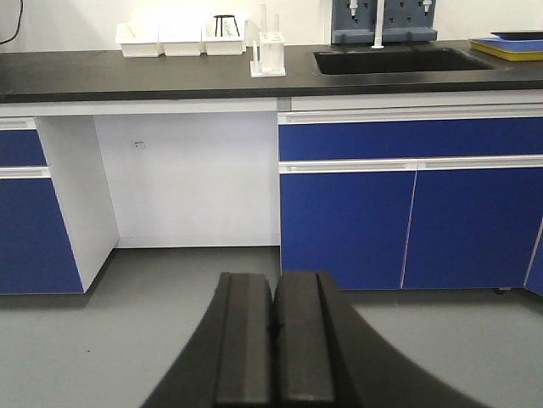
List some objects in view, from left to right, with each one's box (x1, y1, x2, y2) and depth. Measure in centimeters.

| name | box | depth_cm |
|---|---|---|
| blue cabinet | [0, 178, 83, 293] | 134.6 |
| white plastic bin | [115, 21, 162, 58] | 154.9 |
| white plastic bin | [159, 24, 204, 56] | 153.9 |
| white plastic bin | [202, 16, 247, 55] | 154.7 |
| blue cabinet | [281, 172, 415, 289] | 127.1 |
| black sink | [315, 48, 493, 75] | 155.1 |
| white faucet | [372, 0, 384, 48] | 155.3 |
| blue cabinet | [403, 168, 543, 289] | 126.0 |
| yellow tray | [470, 40, 543, 61] | 128.4 |
| blue tray | [473, 37, 543, 52] | 123.3 |
| blue cabinet | [526, 241, 543, 295] | 131.1 |

